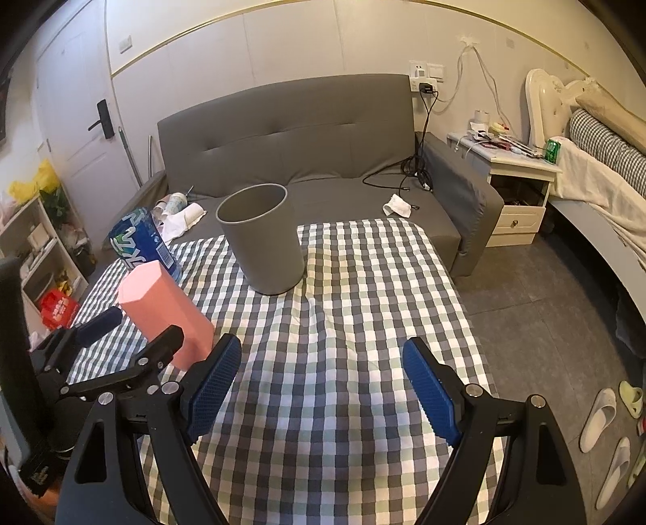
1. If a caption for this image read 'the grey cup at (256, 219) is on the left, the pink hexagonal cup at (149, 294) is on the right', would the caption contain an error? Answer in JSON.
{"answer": "yes"}
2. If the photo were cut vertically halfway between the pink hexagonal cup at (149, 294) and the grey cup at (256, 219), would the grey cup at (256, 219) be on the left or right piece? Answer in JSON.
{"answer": "right"}
